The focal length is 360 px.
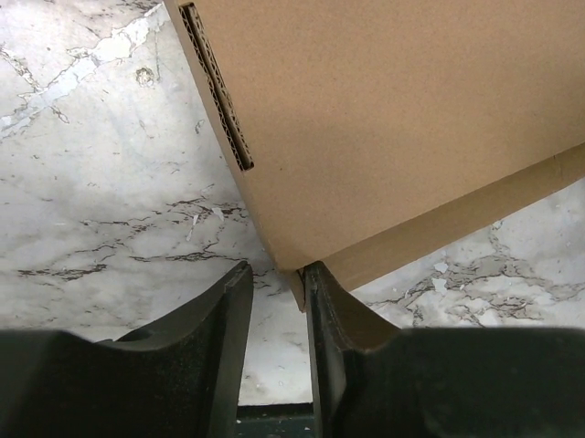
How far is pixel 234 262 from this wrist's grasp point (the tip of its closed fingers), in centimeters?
2.2

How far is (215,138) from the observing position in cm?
14.1

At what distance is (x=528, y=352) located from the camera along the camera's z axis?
32mm

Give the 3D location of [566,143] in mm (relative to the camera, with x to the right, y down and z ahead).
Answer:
(112, -33, 146)

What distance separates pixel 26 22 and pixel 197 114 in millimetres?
59

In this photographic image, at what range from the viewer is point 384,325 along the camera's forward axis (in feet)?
0.265

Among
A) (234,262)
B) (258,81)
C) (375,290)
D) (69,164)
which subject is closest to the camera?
(258,81)

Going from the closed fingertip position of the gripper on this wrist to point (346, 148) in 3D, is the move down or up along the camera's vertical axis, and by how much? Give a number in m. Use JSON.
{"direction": "up", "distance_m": 0.044}

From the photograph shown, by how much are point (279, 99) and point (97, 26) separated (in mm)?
69

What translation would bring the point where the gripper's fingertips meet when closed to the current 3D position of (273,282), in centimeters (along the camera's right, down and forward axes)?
(-0.3, 0.9, 1.7)

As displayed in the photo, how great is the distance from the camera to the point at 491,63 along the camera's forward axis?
12.7 centimetres

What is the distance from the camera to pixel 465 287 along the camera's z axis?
0.198 metres

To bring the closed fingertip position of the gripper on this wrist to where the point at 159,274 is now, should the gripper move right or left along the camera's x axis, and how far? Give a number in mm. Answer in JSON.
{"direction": "left", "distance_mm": 50}

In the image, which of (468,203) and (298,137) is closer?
(298,137)

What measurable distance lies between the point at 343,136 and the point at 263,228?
42mm

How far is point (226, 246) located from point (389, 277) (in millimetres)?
84

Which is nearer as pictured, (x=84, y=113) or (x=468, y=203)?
(x=84, y=113)

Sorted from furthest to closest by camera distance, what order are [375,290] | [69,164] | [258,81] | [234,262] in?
[375,290] > [234,262] > [69,164] > [258,81]

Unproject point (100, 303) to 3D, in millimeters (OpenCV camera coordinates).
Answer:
(-81, 33, 148)

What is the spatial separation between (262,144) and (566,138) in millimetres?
126

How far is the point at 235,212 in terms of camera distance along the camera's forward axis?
0.152 metres

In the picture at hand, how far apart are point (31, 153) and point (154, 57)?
5.6 cm

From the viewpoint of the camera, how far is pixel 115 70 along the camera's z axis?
0.126 meters

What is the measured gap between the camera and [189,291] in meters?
0.156

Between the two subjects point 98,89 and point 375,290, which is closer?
point 98,89

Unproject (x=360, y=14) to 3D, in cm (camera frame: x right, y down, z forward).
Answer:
(2.1, -6.7, 11.3)

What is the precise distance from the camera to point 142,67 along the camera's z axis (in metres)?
0.128
